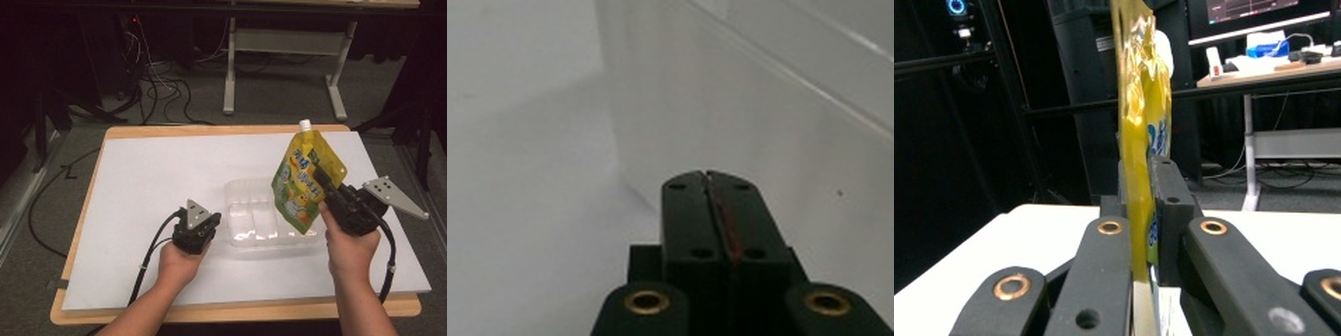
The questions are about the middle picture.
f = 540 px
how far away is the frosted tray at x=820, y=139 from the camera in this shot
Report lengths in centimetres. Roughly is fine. That's 9cm.
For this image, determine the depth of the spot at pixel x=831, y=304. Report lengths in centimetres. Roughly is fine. About 7cm.
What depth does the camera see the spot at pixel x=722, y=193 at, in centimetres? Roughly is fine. 10cm.
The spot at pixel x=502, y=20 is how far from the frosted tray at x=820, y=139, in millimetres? Somewhere around 221mm.
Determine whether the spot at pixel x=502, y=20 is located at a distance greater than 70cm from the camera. No
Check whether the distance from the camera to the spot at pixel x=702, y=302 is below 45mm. No
